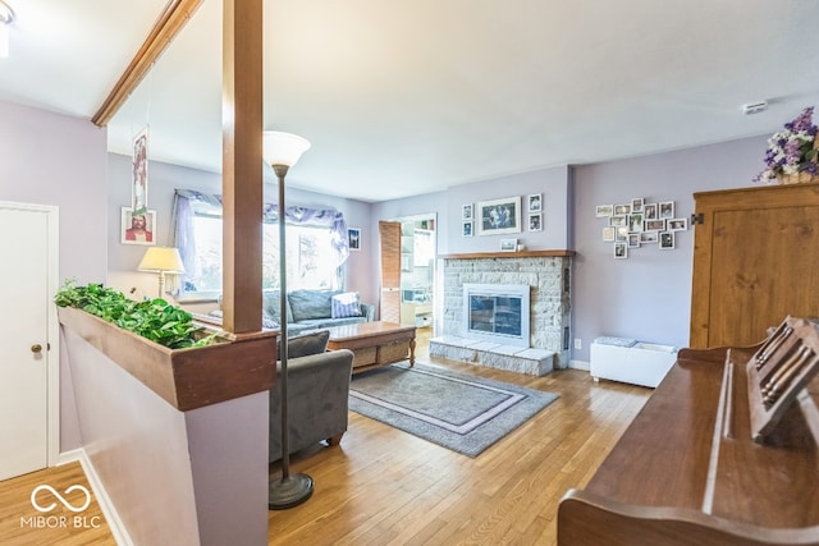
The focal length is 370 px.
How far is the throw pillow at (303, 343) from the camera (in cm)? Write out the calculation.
Endpoints: (277, 349), (328, 340)
Actual size ~ 37.3 cm
Apparent size = sqrt((328 - 277)**2 + (349 - 340)**2) = 52 px
Depth = focal length * actual size / apparent size = 370 * 37.3 / 52 = 265.4 cm
